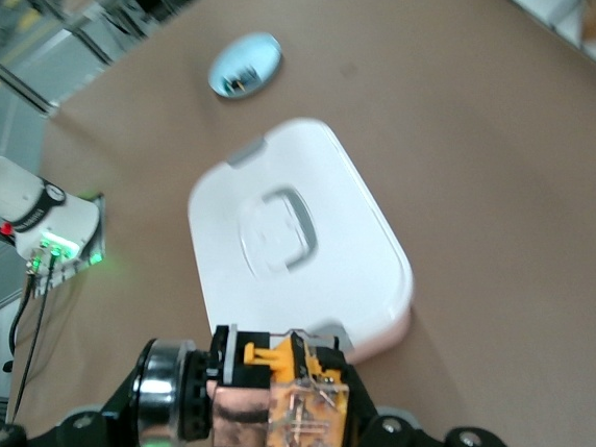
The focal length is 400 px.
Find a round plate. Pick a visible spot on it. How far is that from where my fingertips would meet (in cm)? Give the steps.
Where the fingertips would meet: at (249, 380), depth: about 16.4 cm
Round plate: at (248, 63), depth: about 94.6 cm
Forward = object depth - fingertip depth = 94.6 - 16.4 = 78.2 cm
Right of the fingertips: about -5.3 cm
Down from the fingertips: about -46.2 cm
Total distance = sqrt(forward^2 + right^2 + down^2) = sqrt(78.2^2 + (-5.3)^2 + (-46.2)^2) = 91.0 cm
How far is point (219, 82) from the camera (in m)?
0.96
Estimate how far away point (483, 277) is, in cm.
50.8
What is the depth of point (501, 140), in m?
0.58
